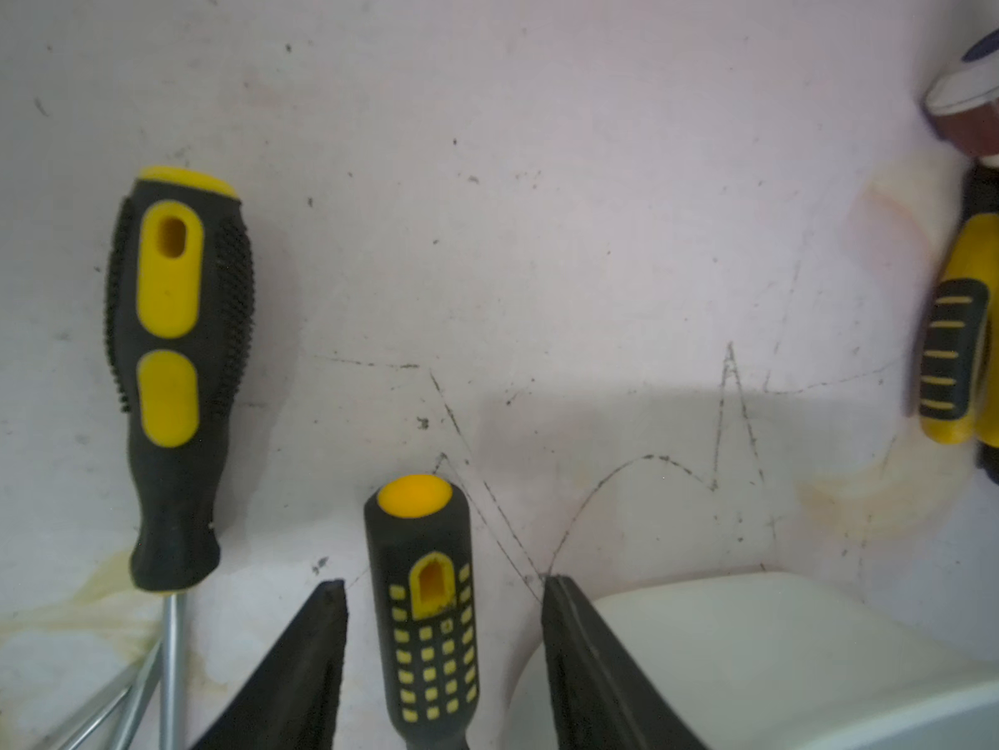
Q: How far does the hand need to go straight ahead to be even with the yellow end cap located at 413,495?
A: Roughly 1.5 centimeters
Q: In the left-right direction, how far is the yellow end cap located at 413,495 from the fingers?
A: Left by 0.8 centimeters
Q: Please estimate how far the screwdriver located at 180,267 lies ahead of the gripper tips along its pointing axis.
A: Roughly 1.5 centimeters
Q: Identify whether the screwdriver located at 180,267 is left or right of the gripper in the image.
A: Left
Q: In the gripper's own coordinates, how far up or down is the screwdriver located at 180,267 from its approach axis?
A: Up by 6.8 centimeters
